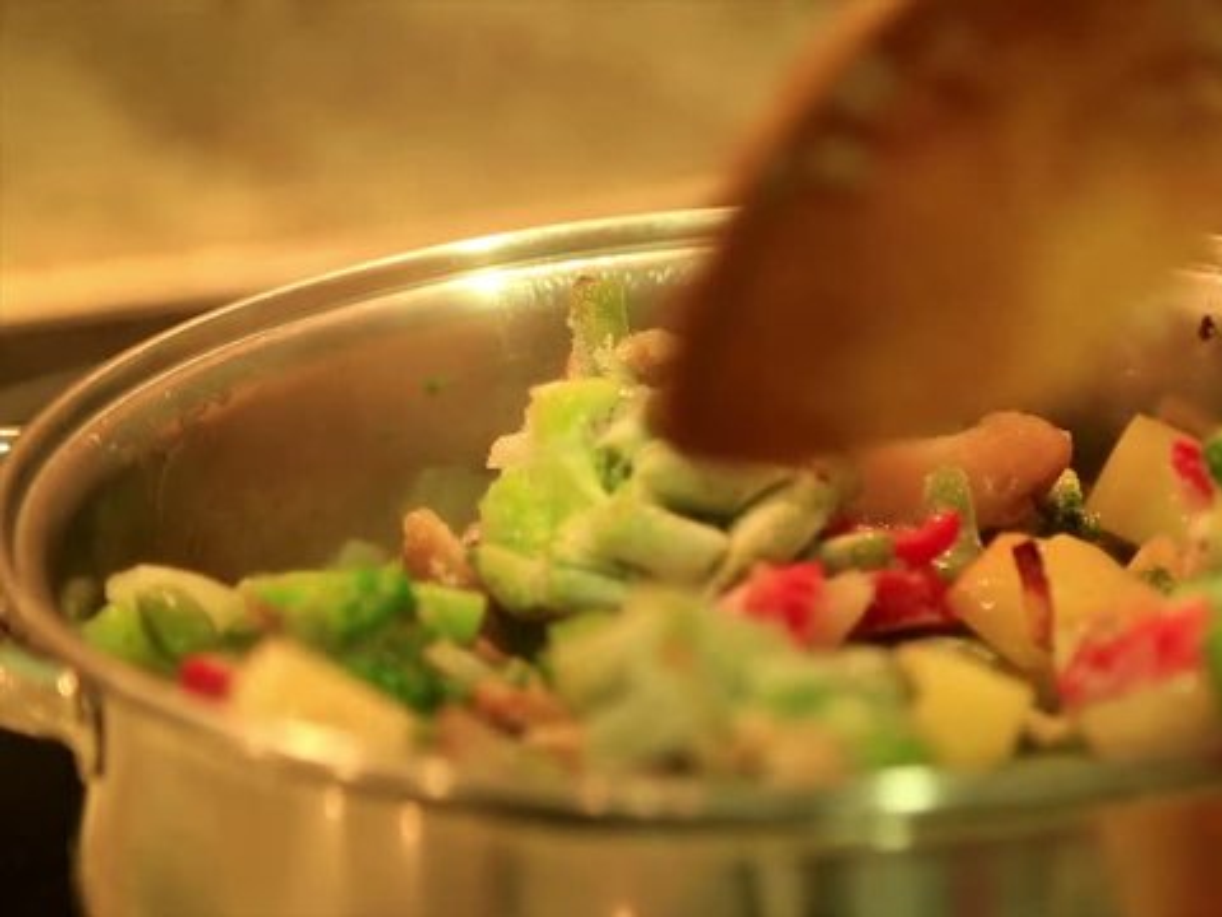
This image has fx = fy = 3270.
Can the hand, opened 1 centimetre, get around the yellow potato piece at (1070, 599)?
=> No.
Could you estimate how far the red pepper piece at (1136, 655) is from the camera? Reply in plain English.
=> The camera is separated from the red pepper piece at (1136, 655) by 42.6 centimetres.
